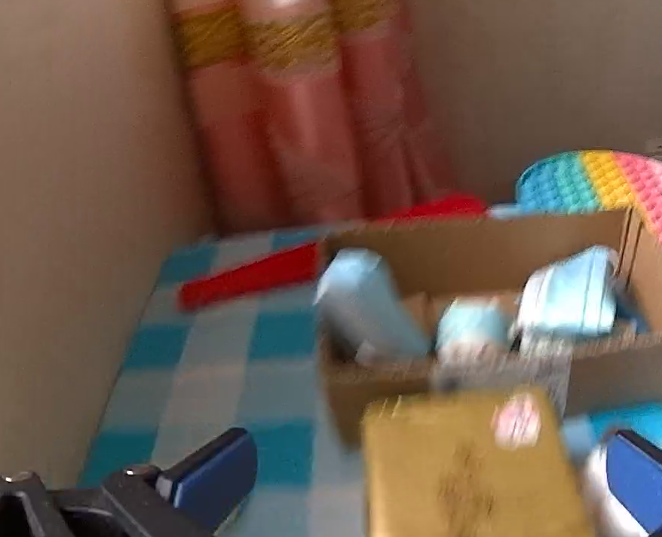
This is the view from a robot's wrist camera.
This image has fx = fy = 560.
The spot at (x=633, y=94) has a depth from the camera of 42.6 inches.
The range from the camera to the spot at (x=143, y=531) is 3.0 inches.
The spot at (x=541, y=99) and the spot at (x=209, y=410) sit about 40.2 inches from each other.
Of the spot at (x=657, y=351) and the spot at (x=209, y=410), nearest the camera position is the spot at (x=657, y=351).
The distance from the camera to the spot at (x=541, y=99) comes out to 43.8 inches.
